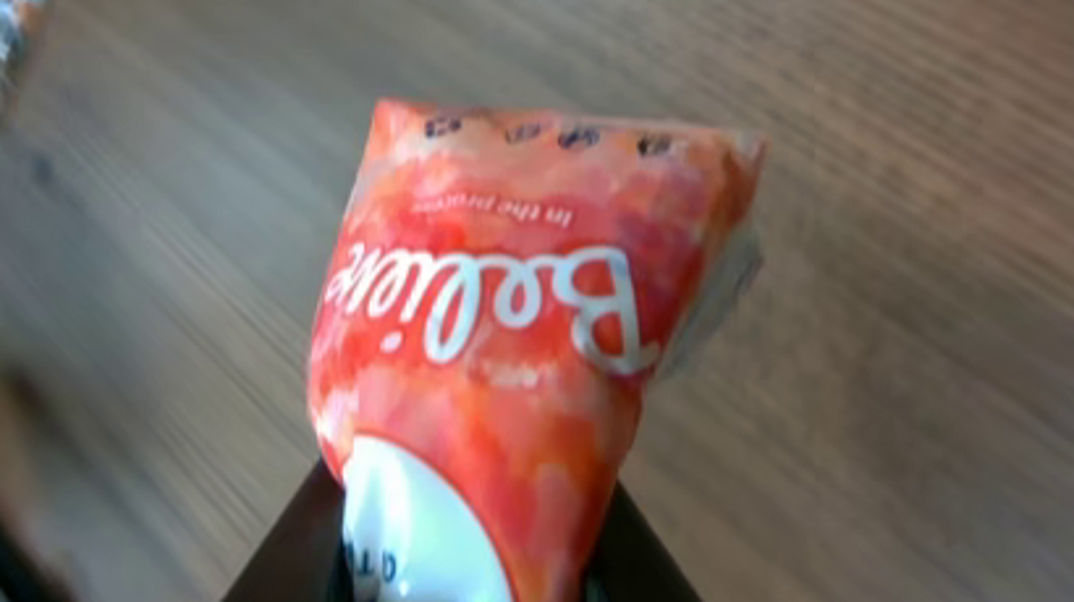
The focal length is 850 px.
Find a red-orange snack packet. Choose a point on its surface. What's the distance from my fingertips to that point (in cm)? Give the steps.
Where the fingertips would meet: at (469, 489), depth ≈ 9.5 cm
Red-orange snack packet: at (540, 223), depth ≈ 8.1 cm
Ahead = object depth - fingertip depth = 8.1 - 9.5 = -1.4 cm
Right of the fingertips ≈ 0.7 cm
Down from the fingertips ≈ -3.0 cm
Total distance = √(ahead² + right² + down²) = √((-1.4)² + 0.7² + (-3.0)²) = 3.4 cm
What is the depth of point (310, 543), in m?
0.070
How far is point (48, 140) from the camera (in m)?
0.333
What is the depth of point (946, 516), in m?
0.171
